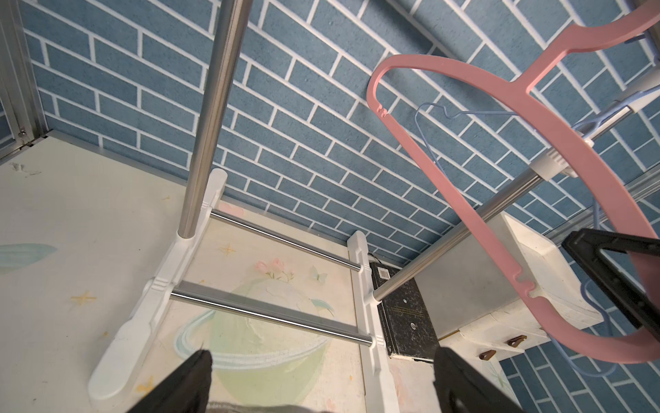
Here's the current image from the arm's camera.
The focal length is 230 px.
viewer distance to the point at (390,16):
0.340 m
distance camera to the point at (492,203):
0.317 m
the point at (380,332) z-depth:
0.441 m
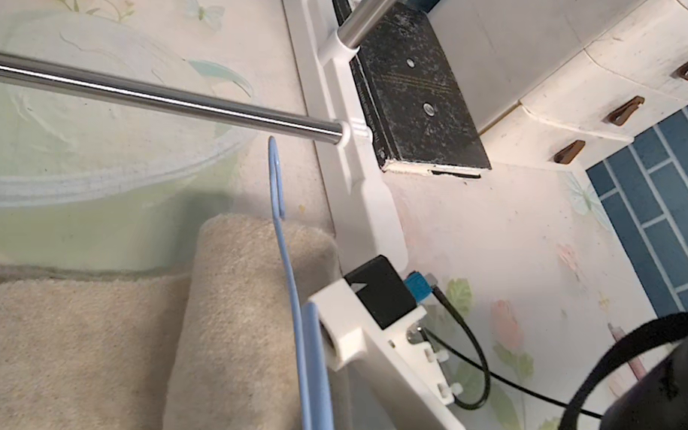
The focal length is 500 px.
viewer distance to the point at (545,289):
0.556 m
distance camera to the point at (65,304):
0.263 m
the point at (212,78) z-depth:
0.399 m
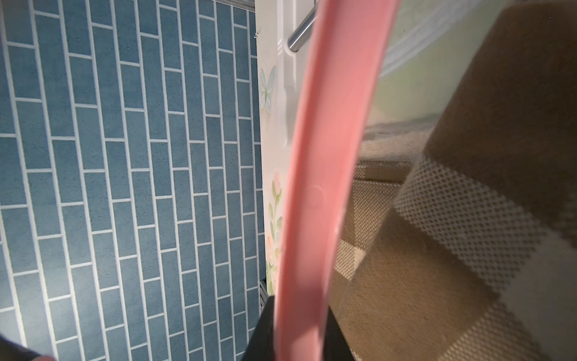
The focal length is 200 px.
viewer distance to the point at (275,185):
0.435 m
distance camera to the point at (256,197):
0.590 m
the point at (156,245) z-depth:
0.494 m
